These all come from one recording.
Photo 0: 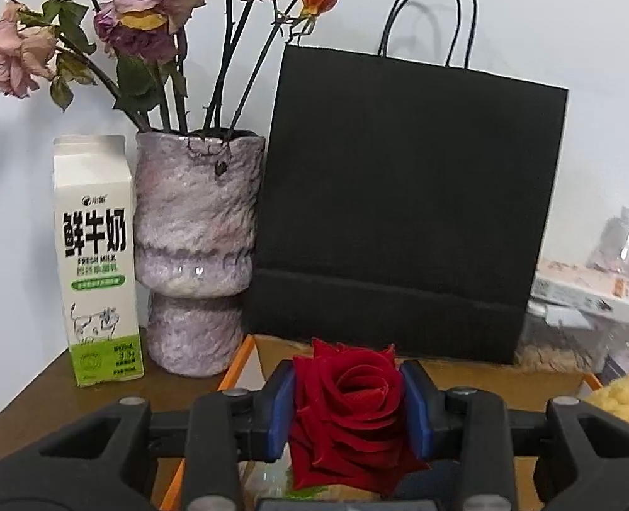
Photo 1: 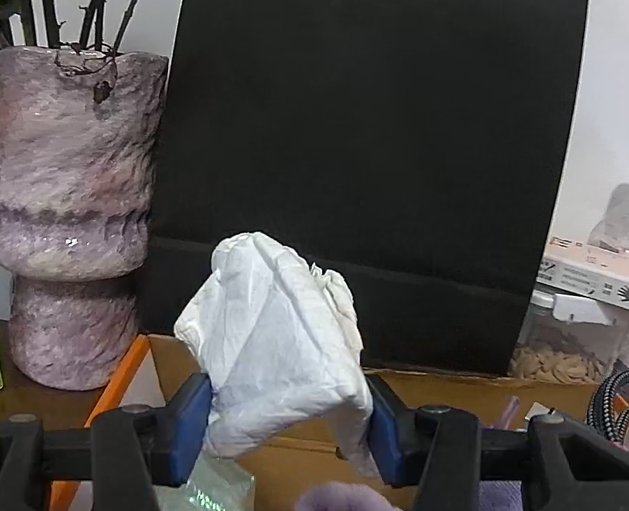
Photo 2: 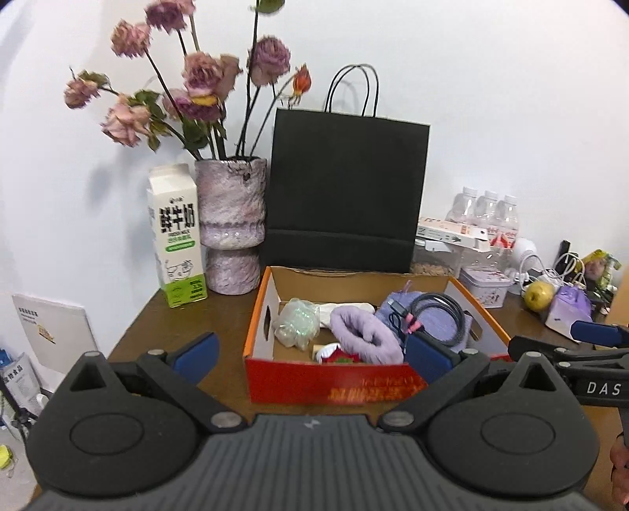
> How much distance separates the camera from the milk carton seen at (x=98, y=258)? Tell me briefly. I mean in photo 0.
Somewhere near 389 mm.
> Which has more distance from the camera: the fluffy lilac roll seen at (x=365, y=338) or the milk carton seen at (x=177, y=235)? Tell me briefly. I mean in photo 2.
I'd go with the milk carton.
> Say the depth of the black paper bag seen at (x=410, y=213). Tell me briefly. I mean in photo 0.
Close to 396 mm.
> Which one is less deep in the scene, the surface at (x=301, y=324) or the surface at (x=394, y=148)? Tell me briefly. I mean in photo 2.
Closer: the surface at (x=301, y=324)
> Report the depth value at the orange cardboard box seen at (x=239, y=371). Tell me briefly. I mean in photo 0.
About 360 mm from the camera.
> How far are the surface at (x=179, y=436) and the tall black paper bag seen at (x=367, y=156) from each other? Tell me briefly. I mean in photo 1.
About 233 mm.
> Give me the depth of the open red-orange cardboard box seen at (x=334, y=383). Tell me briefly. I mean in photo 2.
About 283 mm.
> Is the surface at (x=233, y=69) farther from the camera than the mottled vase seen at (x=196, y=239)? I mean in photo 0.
Yes.
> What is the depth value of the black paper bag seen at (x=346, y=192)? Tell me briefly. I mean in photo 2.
Around 461 mm.
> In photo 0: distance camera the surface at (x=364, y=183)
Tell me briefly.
Around 395 mm.
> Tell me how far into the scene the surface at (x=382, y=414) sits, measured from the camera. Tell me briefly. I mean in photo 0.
Depth: 128 mm.
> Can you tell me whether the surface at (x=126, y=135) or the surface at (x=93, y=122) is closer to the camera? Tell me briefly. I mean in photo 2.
The surface at (x=126, y=135) is in front.
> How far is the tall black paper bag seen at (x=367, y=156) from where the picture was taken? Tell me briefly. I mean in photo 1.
Depth: 306 mm.
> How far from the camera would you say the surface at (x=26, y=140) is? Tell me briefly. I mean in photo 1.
I'd estimate 274 mm.
